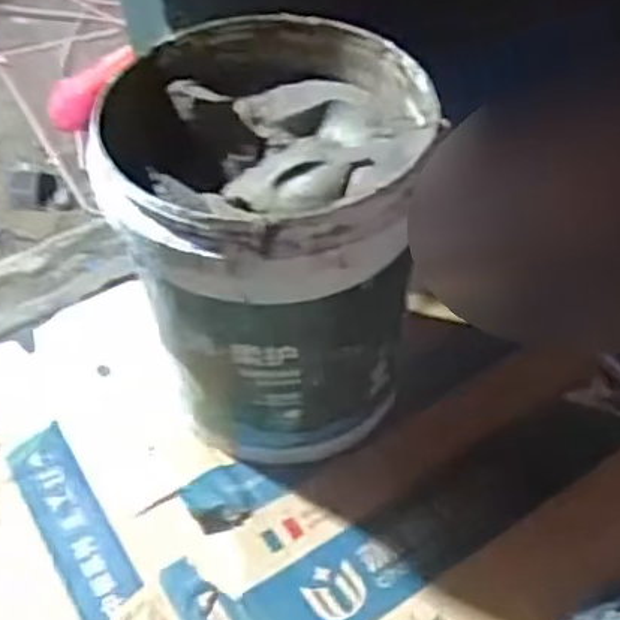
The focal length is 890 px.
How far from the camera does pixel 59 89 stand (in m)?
1.417

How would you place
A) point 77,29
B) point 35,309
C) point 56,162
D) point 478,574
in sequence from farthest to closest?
point 77,29 → point 56,162 → point 35,309 → point 478,574

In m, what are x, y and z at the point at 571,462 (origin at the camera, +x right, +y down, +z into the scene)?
(0.292, 0.170, 0.987)

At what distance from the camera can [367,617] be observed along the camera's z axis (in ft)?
2.745

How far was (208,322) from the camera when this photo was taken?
2.641 ft

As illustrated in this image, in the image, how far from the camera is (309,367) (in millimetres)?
841

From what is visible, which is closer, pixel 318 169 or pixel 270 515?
pixel 318 169

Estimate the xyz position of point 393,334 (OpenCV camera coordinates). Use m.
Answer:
(0.082, 0.024, 0.870)

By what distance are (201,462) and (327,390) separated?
0.176 m

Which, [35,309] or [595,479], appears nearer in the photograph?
[595,479]

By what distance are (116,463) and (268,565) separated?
208 mm

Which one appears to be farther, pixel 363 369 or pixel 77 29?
pixel 77 29

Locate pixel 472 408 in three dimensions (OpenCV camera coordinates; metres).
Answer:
(0.182, 0.110, 0.993)

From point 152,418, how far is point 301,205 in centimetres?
33.9

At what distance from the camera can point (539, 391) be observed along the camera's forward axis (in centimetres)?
101.6

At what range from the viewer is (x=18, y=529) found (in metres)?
0.912

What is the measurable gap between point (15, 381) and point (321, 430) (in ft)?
1.237

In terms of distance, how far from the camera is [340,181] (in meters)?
0.789

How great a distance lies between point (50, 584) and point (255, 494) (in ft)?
0.711

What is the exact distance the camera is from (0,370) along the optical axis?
105.8 cm

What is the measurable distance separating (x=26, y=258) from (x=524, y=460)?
0.698 meters

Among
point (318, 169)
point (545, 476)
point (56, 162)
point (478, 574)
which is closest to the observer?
point (318, 169)

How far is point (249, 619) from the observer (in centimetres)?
83.1
